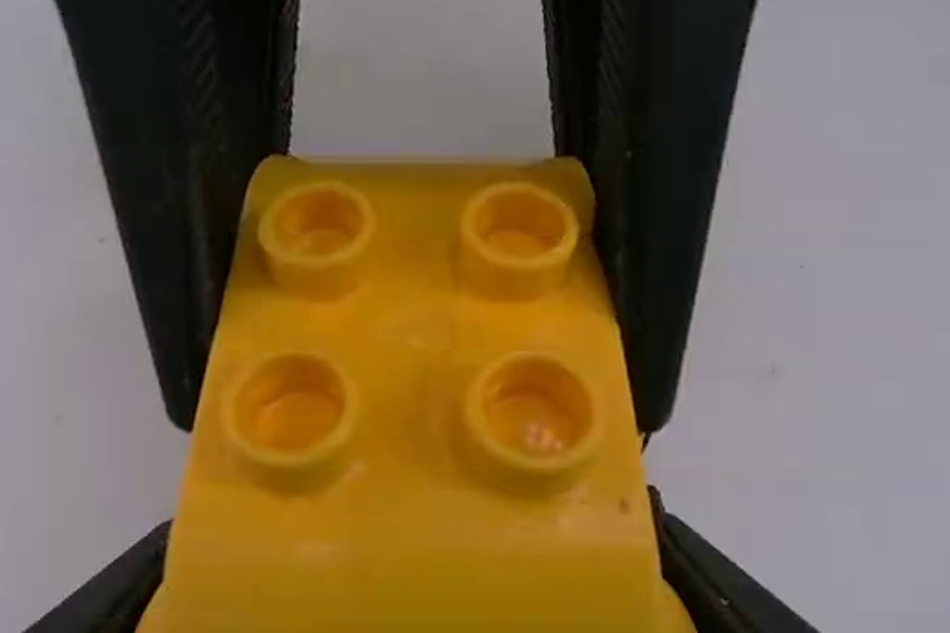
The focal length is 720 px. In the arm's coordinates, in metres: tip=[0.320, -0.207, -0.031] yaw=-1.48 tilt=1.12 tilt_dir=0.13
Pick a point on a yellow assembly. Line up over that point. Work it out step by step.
Yellow assembly: at (409, 493)
Where the gripper would land: (418, 557)
Gap right in the picture ≈ 0.002 m
Gap up in the picture ≈ -0.009 m, after correcting for the viewing angle (in raw pixels, the point is above the landing spot)
Picture right, in the arm's axes = (cos(yaw), sin(yaw)) = (cos(-1.48), sin(-1.48)) = (0.091, -0.996)
Picture up, in the arm's axes = (-sin(yaw), cos(yaw)) = (0.996, 0.091)
Move = gap right · picture right + gap up · picture up = 0.002 · (0.091, -0.996) + (-0.009) · (0.996, 0.091) = (-0.009, -0.003) m
New position = tip + move = (0.320, -0.207) + (-0.009, -0.003) = (0.311, -0.210) m
Length of the move = √((-0.009)² + (-0.003)²) = 0.009 m
Lined up before moving (within 0.02 m)? 0.009 < 0.02, so yes
